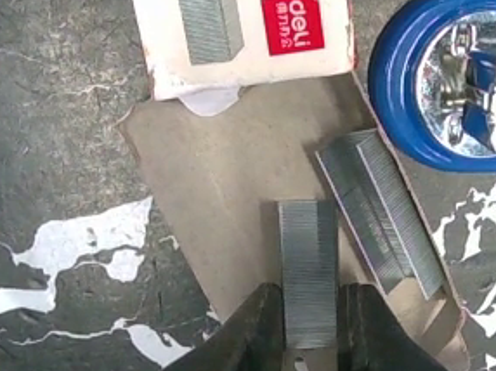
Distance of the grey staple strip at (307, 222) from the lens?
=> About 145 mm.
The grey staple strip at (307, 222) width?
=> I'd put it at 12 mm.
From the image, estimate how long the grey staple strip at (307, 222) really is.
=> Looks like 32 mm.
